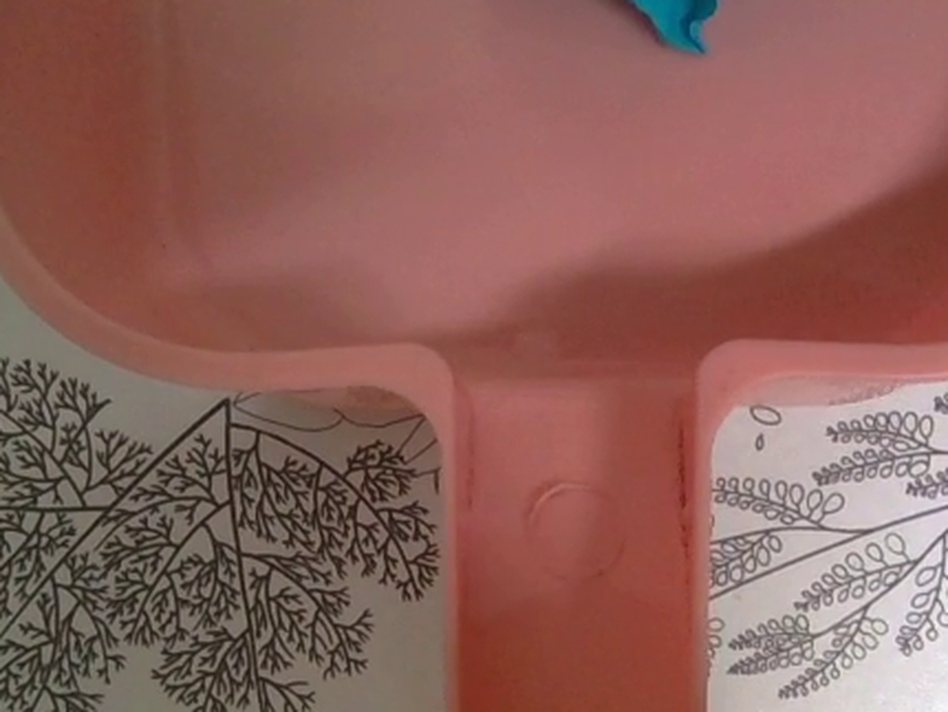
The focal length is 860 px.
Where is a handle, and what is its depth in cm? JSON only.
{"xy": [580, 591], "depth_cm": 8.2}
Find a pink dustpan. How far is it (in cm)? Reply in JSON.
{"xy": [413, 168], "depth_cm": 11.9}
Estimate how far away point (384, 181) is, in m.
0.12
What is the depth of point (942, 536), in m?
0.12
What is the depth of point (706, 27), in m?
0.12
